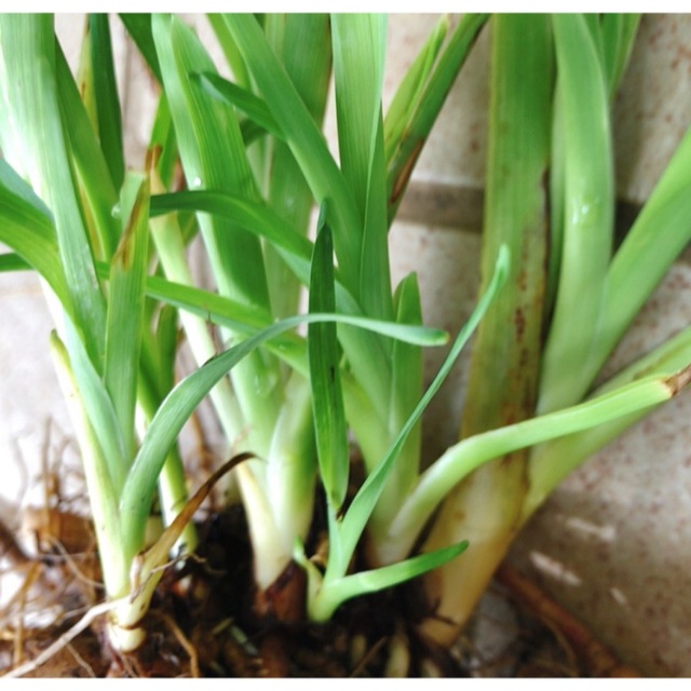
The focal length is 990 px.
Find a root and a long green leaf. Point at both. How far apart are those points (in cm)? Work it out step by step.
Root: at (565, 627), depth ≈ 31.2 cm
Long green leaf: at (581, 215), depth ≈ 25.9 cm
Gap across the image ≈ 12.3 cm
Depth gap = 31.2 - 25.9 = 5.3 cm
Distance = √(gap across the image² + depth gap²) = √(12.3² + 5.3²) = 13.4 cm
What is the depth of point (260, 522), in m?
0.272
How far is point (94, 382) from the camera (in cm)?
23.4
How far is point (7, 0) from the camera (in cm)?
22.5
